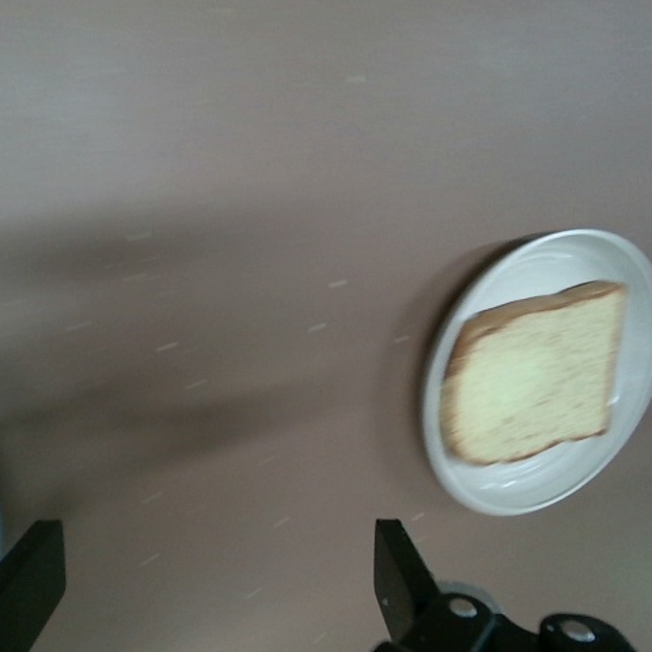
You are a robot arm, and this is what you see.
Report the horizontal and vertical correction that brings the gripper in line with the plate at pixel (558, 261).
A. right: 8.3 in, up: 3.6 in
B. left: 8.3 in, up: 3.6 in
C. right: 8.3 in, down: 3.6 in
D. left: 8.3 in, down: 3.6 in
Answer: A
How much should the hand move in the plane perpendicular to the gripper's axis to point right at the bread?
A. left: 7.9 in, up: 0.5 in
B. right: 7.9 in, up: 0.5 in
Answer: B
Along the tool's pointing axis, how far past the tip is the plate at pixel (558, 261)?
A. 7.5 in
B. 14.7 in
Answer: A
